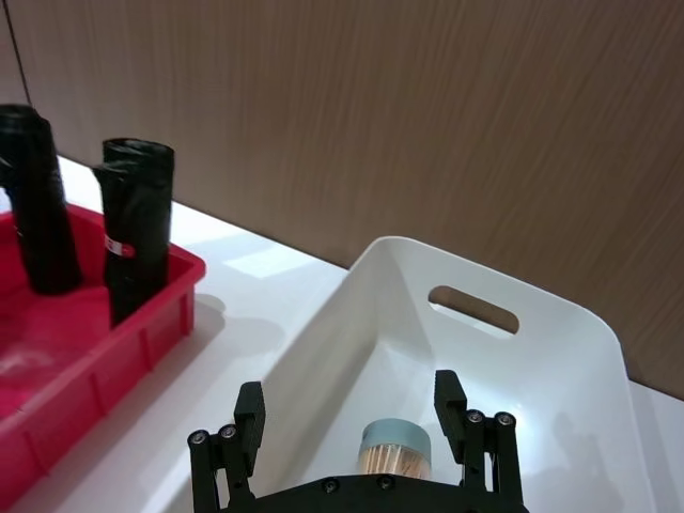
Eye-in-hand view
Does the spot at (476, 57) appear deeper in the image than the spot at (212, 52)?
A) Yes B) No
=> B) No
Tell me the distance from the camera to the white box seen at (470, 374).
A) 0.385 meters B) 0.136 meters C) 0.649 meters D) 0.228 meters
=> A) 0.385 meters
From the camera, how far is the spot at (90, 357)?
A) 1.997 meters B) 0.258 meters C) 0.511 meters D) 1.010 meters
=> B) 0.258 meters
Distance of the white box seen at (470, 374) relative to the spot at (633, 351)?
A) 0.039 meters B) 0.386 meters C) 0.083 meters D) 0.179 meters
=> D) 0.179 meters
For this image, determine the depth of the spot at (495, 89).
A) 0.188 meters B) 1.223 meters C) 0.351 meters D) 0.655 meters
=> C) 0.351 meters
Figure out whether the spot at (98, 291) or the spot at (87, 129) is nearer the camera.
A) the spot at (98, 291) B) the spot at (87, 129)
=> A) the spot at (98, 291)
